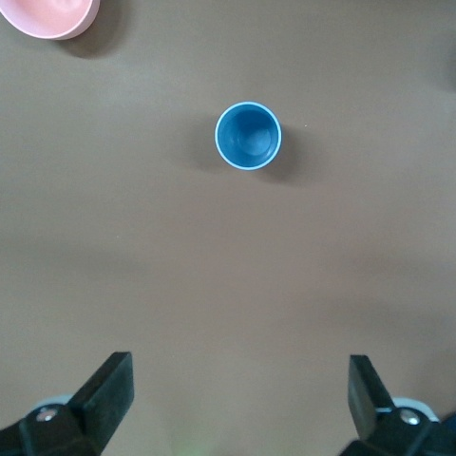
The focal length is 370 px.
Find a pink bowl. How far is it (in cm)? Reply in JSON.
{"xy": [47, 19], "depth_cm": 49.9}
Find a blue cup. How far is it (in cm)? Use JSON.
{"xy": [248, 128], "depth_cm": 52.9}
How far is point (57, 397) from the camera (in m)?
0.650
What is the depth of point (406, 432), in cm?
9.7
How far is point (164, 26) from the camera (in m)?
0.511
